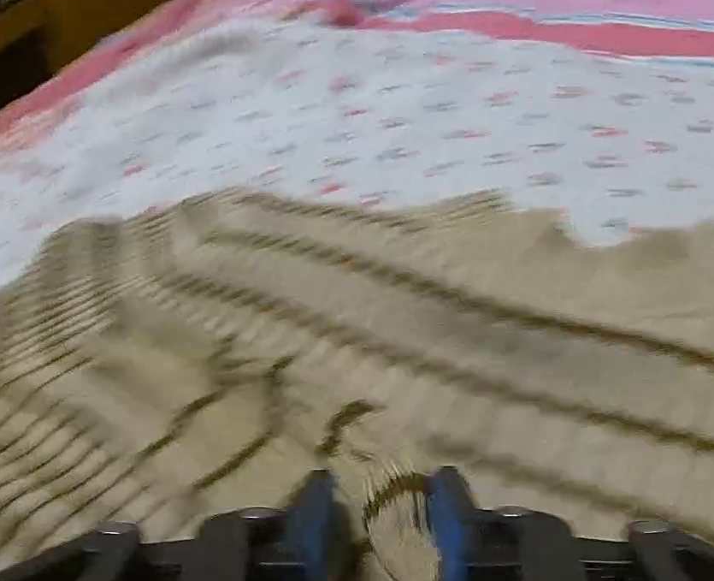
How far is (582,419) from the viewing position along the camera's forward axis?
0.585 feet

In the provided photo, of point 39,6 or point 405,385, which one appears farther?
point 39,6

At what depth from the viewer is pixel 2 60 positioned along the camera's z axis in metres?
1.102

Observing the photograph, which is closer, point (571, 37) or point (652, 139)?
point (652, 139)

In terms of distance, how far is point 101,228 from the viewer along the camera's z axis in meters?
0.306

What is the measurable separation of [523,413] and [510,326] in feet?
0.106

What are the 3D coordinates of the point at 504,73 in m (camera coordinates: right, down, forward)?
(0.094, -0.141, 0.387)

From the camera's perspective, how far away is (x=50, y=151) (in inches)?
19.75

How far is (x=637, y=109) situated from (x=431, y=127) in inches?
4.65

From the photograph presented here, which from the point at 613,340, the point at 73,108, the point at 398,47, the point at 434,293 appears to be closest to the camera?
the point at 613,340

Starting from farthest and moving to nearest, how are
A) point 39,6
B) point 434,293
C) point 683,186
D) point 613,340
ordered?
point 39,6
point 683,186
point 434,293
point 613,340

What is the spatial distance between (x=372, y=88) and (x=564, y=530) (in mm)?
361

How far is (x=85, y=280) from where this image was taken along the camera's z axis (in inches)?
11.16

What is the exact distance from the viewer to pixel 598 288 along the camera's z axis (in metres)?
0.206

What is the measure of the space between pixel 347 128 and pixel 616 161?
159mm

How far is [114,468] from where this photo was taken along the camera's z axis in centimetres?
20.2

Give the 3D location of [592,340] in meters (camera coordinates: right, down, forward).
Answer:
(0.074, 0.015, 0.192)

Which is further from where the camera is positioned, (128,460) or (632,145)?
(632,145)

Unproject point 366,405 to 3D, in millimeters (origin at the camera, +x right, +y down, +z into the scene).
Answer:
(3, 37, 205)

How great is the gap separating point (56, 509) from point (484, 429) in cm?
14.1

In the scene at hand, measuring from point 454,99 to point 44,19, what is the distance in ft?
3.659

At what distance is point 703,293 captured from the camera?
0.634 ft

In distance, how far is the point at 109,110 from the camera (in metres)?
0.519
